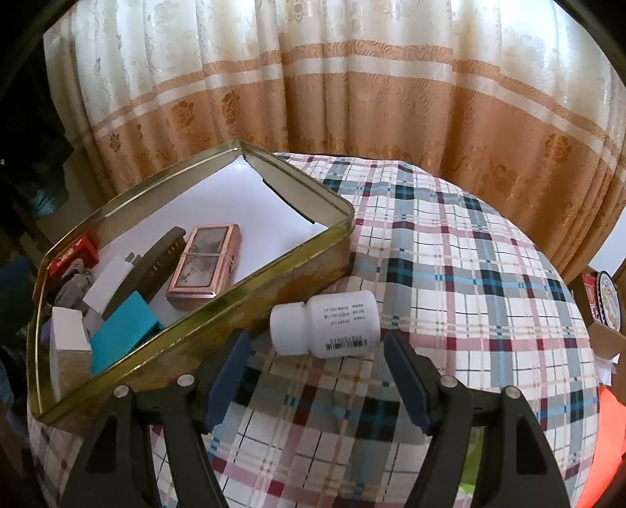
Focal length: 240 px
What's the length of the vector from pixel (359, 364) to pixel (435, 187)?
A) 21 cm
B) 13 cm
A)
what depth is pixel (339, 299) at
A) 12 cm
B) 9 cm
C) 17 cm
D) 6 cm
A)
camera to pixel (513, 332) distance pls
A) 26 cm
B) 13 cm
B)
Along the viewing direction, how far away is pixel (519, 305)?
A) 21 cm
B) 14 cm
B)
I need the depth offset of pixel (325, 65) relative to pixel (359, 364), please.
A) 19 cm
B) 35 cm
A)
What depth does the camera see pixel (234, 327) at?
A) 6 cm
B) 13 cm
B)
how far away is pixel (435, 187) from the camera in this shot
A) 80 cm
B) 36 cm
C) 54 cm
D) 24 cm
D)
